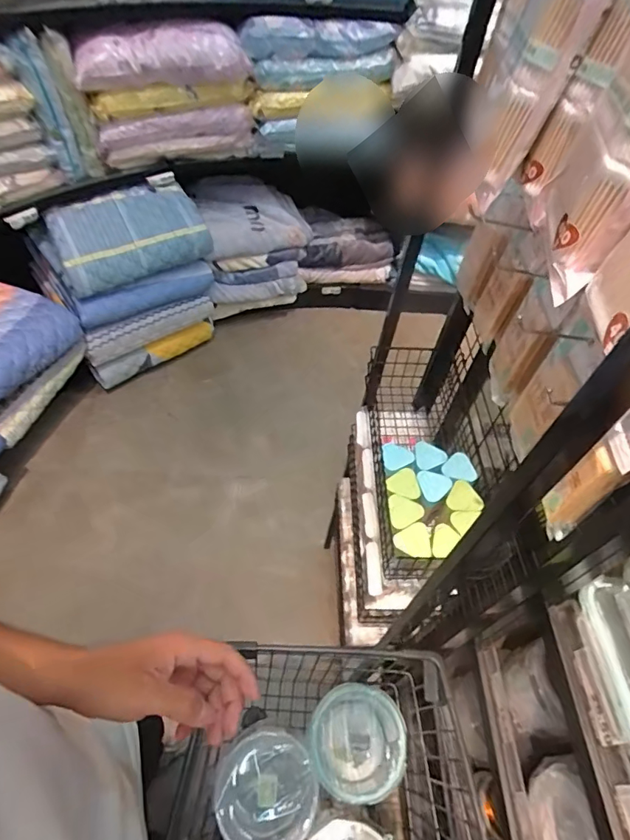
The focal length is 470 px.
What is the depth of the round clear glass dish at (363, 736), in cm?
83.9
